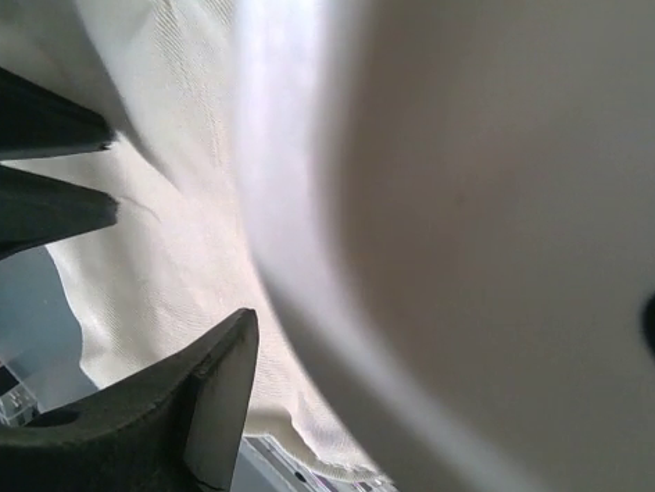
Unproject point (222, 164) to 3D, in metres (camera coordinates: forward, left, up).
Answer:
(0.157, 0.030, 0.023)

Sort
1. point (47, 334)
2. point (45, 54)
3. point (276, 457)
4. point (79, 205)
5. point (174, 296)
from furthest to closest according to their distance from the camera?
1. point (47, 334)
2. point (276, 457)
3. point (174, 296)
4. point (45, 54)
5. point (79, 205)

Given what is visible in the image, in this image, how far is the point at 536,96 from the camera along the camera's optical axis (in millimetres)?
97

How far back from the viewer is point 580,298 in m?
0.115

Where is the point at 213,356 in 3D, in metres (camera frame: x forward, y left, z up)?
(0.103, 0.021, -0.021)

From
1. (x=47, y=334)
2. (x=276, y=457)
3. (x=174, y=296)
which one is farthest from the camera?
(x=47, y=334)

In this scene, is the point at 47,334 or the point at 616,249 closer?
the point at 616,249

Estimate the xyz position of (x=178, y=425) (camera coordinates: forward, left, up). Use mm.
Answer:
(79, 21, -26)

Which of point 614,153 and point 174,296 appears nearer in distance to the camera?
point 614,153

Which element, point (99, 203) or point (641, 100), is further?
point (99, 203)

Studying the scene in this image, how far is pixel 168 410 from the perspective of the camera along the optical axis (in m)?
0.079

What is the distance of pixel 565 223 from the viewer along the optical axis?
0.109m

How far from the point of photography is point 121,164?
18.6 cm

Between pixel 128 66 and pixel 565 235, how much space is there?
12.5 cm

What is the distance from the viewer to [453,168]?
0.373 ft

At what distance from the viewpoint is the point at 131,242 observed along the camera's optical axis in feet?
0.687

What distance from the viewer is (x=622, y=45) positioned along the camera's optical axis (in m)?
0.085

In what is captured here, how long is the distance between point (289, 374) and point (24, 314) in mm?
363

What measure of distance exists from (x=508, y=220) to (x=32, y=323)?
44.4cm

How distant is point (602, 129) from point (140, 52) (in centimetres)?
11.9

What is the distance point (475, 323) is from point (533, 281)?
0.061 ft

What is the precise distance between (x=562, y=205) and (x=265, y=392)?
12.9 centimetres

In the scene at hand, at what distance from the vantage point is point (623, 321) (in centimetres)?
11.2
